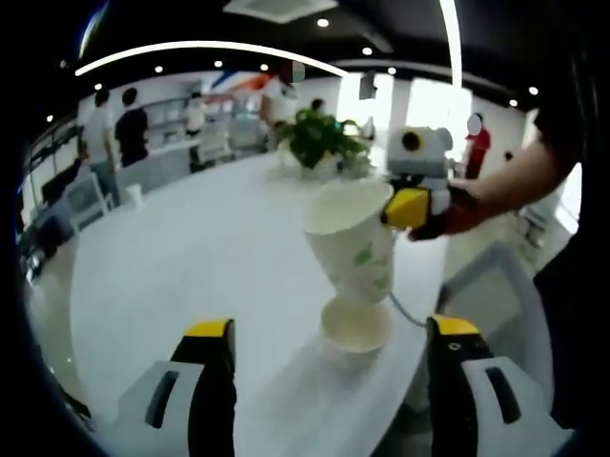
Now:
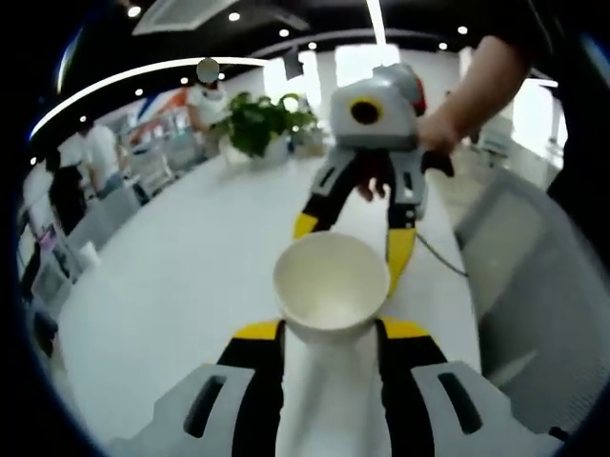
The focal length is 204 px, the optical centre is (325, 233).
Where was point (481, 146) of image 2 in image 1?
[523, 213]
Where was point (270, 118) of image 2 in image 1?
[326, 139]
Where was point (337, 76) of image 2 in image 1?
[408, 107]
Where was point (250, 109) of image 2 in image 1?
[313, 124]
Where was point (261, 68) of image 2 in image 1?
[340, 78]
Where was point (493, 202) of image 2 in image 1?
[481, 271]
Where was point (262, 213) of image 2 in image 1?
[294, 219]
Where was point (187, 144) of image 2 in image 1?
[251, 128]
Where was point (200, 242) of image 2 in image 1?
[237, 223]
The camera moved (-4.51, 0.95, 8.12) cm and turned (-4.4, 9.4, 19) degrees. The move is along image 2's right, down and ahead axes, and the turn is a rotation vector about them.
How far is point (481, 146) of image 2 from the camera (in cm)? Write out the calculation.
Match in image 1: (523, 213)
Lens distortion: too large to triangulate
Depth: about 178.1 cm
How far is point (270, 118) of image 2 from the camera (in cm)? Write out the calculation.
Match in image 1: (326, 139)
Lens distortion: too large to triangulate
Depth: about 60.2 cm
